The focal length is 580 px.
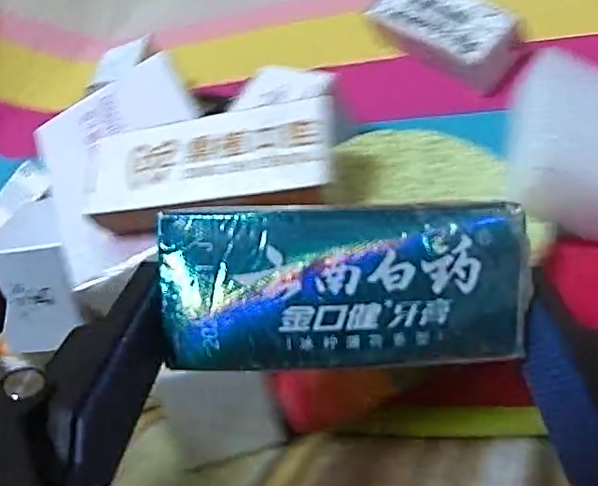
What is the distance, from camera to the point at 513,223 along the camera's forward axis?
0.10 meters

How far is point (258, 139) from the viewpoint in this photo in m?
0.18

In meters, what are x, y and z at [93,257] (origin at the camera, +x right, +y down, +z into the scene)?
(-0.072, 0.008, 0.196)

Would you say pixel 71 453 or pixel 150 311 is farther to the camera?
pixel 150 311

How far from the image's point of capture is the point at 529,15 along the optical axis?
253mm

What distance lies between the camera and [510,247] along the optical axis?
10.3cm

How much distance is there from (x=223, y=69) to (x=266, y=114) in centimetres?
17.2

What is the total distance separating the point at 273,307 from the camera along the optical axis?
10.5cm

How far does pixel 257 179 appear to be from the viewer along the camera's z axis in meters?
0.17

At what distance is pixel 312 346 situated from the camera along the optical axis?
0.11 m

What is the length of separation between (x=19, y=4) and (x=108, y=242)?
1.054 ft

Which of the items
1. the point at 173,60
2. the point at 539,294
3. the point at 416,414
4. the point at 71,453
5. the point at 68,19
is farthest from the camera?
the point at 68,19

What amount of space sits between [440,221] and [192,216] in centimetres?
4.6

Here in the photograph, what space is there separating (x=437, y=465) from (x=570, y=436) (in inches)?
3.27

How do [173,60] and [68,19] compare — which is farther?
[68,19]

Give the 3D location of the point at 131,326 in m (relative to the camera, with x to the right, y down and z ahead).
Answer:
(-0.029, 0.016, 0.098)

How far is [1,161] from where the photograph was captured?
1.278 feet

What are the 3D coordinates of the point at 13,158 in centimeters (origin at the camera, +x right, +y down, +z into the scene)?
(-21.4, -5.4, 38.9)

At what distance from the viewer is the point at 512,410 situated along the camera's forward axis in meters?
0.17

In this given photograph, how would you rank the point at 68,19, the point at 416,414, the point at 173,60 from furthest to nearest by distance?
1. the point at 68,19
2. the point at 173,60
3. the point at 416,414

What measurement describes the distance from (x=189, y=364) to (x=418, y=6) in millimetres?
212

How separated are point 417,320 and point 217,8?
338 mm

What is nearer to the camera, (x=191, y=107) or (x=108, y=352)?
(x=108, y=352)
